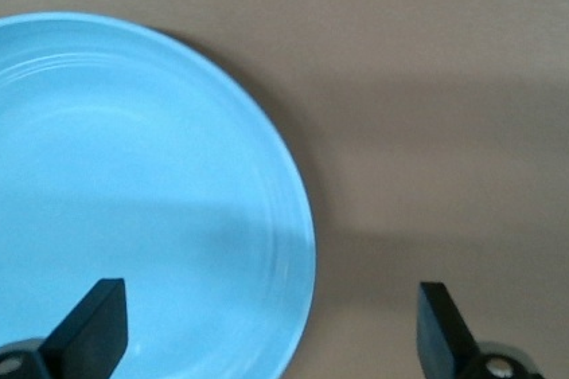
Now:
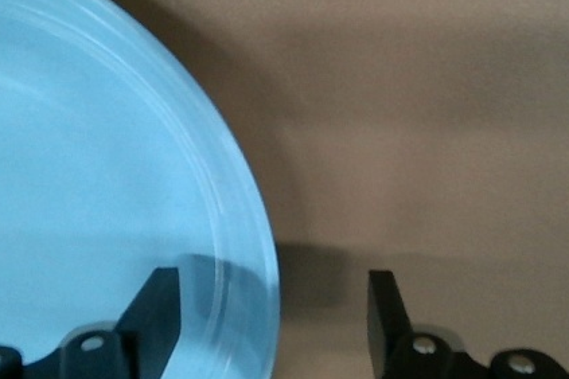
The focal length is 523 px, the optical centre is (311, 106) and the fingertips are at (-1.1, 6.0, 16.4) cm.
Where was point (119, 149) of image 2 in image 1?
[201, 154]
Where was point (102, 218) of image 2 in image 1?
[186, 197]
